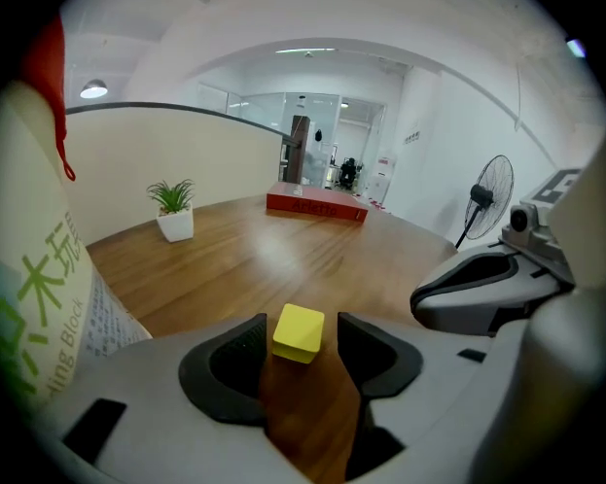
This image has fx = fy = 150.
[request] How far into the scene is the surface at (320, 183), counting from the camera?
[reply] About 334.2cm.
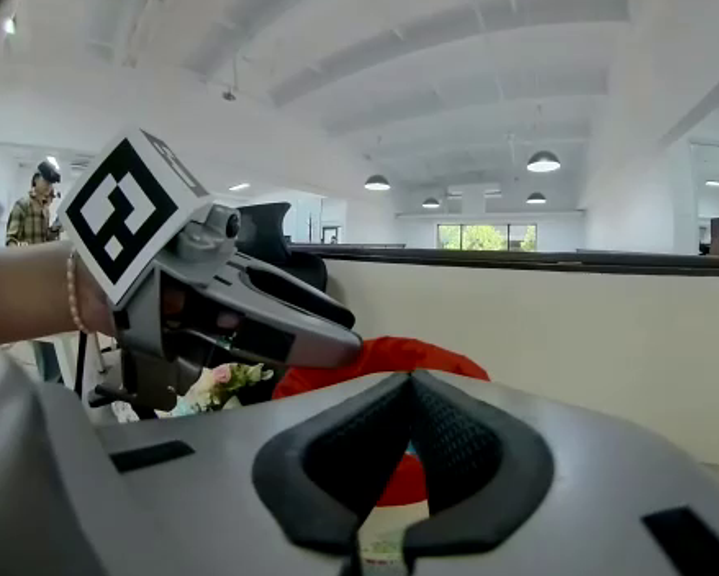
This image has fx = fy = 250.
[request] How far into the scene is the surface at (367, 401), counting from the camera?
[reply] About 8.9cm.
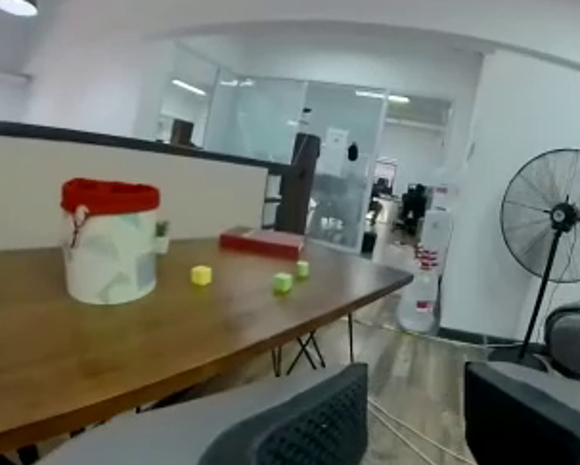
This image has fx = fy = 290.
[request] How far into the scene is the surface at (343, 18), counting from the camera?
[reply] About 186.5cm.
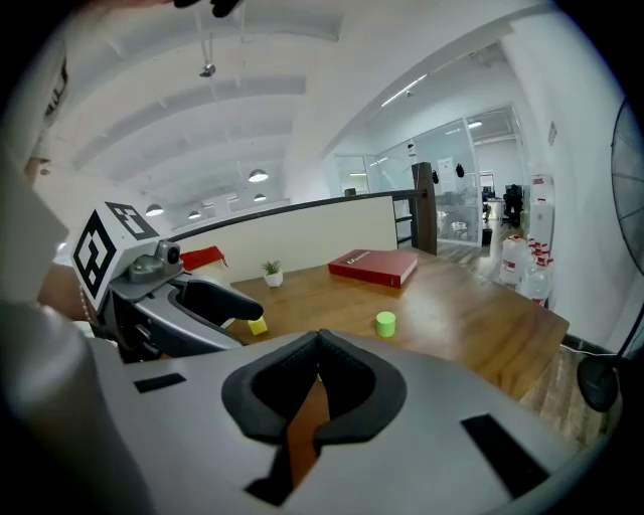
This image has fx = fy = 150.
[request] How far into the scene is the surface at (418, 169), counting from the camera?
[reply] About 118.9cm.
